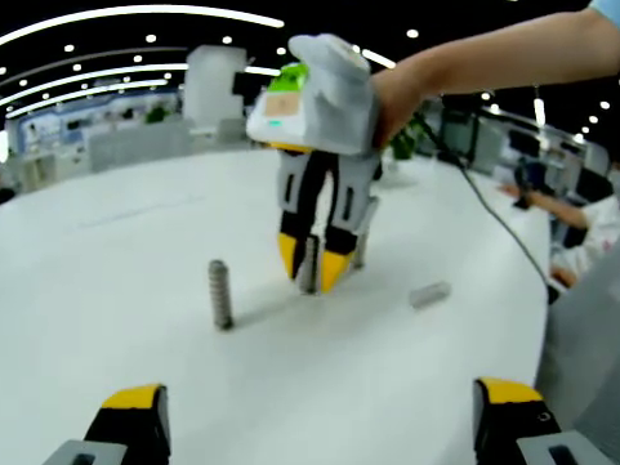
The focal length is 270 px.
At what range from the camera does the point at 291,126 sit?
0.14 m

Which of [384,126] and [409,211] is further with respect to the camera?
[409,211]

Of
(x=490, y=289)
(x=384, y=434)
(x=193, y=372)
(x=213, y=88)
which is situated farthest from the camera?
(x=213, y=88)

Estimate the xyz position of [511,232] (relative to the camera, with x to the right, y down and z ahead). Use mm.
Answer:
(455, -12, 501)

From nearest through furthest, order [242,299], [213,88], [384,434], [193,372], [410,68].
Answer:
[384,434] < [193,372] < [410,68] < [242,299] < [213,88]

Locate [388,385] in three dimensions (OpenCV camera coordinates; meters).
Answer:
(0.054, 0.104, 0.160)

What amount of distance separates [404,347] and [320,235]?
0.704 ft

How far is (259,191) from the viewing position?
567mm

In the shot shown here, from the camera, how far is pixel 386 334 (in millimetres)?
209

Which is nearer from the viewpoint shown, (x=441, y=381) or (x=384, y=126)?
(x=441, y=381)

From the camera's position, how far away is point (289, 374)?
0.17 metres

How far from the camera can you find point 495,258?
0.37m

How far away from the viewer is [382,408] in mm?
143

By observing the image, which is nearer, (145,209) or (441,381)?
(441,381)

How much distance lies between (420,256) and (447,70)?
24.0 cm

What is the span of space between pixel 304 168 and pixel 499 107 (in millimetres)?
5983

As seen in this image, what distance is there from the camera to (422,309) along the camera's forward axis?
241 mm

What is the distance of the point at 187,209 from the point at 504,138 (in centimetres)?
568.9

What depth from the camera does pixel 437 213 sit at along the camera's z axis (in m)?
0.55

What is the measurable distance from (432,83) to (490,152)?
18.322ft

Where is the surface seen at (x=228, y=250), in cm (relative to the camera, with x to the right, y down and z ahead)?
(-9.8, 2.1, 32.0)

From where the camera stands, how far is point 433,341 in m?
0.20

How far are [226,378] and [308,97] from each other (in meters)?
0.18
